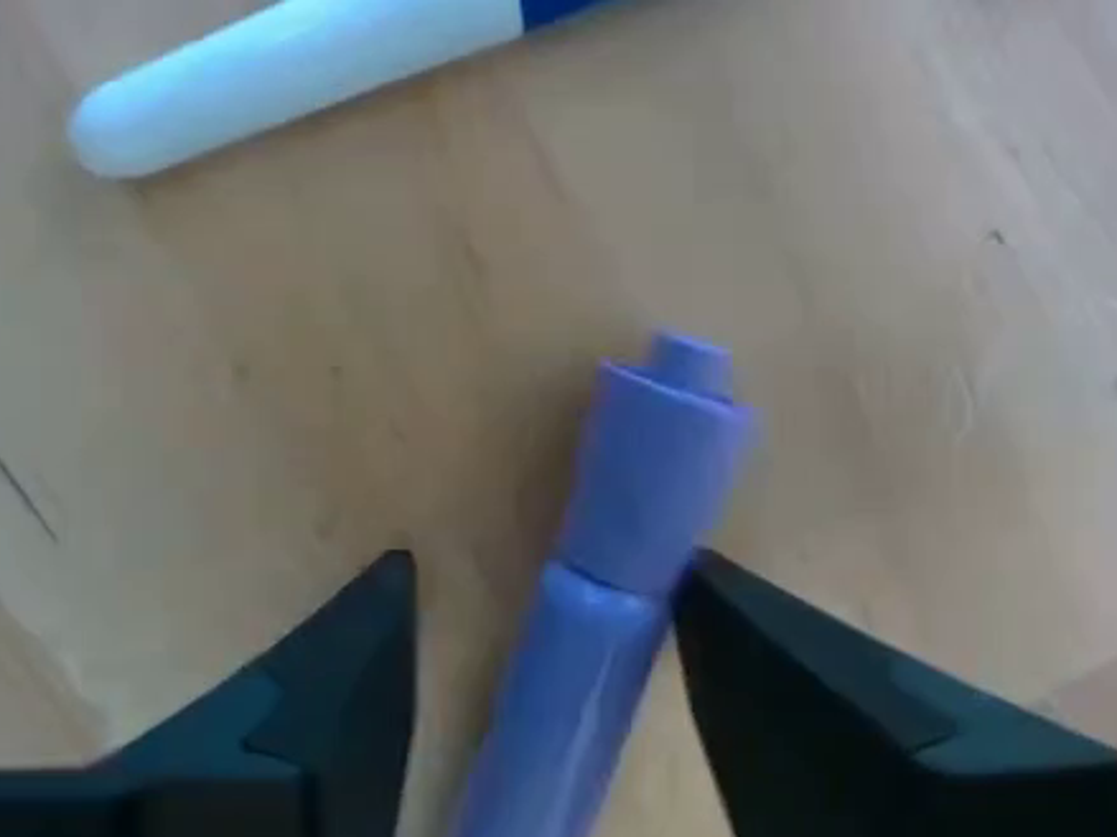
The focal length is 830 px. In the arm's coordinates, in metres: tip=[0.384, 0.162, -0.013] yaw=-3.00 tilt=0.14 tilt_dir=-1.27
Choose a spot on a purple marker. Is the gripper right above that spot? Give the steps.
Purple marker: at (629, 497)
Where the gripper would land: (564, 593)
Offset right in the picture: about 0.005 m
Offset up in the picture: about 0.019 m
Picture right, in the arm's axes = (cos(yaw), sin(yaw)) = (cos(-3.00), sin(-3.00)) = (-0.990, -0.141)
Picture up, in the arm's axes = (-sin(yaw), cos(yaw)) = (0.141, -0.990)
Move = offset right * picture right + offset up * picture up = 0.005 * (-0.990, -0.141) + 0.019 * (0.141, -0.990) = (-0.002, -0.020) m
Goal = tip + move = (0.384, 0.162) + (-0.002, -0.020) = (0.382, 0.142) m
Length of the move = sqrt((-0.002)^2 + (-0.020)^2) = 0.02010 m
Lined up (within 0.02 m)? 0.02010 >= 0.02, so no
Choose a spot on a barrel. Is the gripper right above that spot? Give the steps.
Barrel: at (594, 634)
Where the gripper would land: (564, 593)
Offset right in the picture: about 0.001 m
Offset up in the picture: about 0.003 m
Picture right, in the arm's axes = (cos(yaw), sin(yaw)) = (cos(-3.00), sin(-3.00)) = (-0.990, -0.141)
Picture up, in the arm's axes = (-sin(yaw), cos(yaw)) = (0.141, -0.990)
Move = offset right * picture right + offset up * picture up = 0.001 * (-0.990, -0.141) + 0.003 * (0.141, -0.990) = (-0.001, -0.003) m
Goal = tip + move = (0.384, 0.162) + (-0.001, -0.003) = (0.383, 0.159) m
Length of the move = sqrt((-0.001)^2 + (-0.003)^2) = 0.003 m
Lined up (within 0.02 m)? 0.003 < 0.02, so yes
